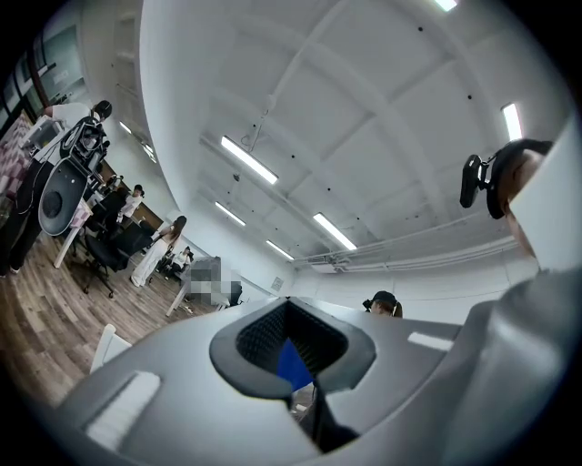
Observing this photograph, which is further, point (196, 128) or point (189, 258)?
point (189, 258)

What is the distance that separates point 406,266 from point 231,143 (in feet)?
13.373

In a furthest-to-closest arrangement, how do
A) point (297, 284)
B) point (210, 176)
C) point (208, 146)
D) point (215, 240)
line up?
point (297, 284) → point (215, 240) → point (210, 176) → point (208, 146)

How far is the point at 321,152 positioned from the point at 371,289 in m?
3.354

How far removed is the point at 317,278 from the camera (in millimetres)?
4802

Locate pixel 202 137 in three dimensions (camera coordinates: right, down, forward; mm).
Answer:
(-2126, -2336, 2745)

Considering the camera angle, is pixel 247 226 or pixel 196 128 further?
pixel 247 226

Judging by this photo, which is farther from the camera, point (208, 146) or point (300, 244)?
point (300, 244)

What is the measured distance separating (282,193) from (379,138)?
8.059ft

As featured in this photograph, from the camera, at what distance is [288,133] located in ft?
7.476

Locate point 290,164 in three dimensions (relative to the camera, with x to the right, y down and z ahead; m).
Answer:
(0.075, -1.441, 2.806)

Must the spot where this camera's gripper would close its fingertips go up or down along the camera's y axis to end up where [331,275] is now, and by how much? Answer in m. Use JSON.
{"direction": "down", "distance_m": 1.456}

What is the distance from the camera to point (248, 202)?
433.4 centimetres

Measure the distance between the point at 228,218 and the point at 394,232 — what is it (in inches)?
214.68

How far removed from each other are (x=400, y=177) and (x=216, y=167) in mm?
4503

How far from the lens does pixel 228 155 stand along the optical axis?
3.044m

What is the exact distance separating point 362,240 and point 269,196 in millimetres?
2835

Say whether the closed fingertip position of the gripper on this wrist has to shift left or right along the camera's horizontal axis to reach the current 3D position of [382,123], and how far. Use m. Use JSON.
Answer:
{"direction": "right", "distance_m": 1.460}

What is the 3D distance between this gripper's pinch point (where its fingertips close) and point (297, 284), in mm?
5790

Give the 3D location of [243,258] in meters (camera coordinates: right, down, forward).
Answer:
(-1.698, 1.094, 5.137)

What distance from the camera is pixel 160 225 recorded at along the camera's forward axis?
13.111ft

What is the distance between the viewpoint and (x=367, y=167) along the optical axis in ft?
7.180

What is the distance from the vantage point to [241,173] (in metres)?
3.253

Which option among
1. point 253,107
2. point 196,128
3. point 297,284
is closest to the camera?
point 253,107

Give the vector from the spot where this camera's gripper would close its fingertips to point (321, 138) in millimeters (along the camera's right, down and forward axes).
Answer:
(607, -1701, 2047)

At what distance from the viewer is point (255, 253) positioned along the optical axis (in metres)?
5.382

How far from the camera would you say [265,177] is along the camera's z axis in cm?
224.6
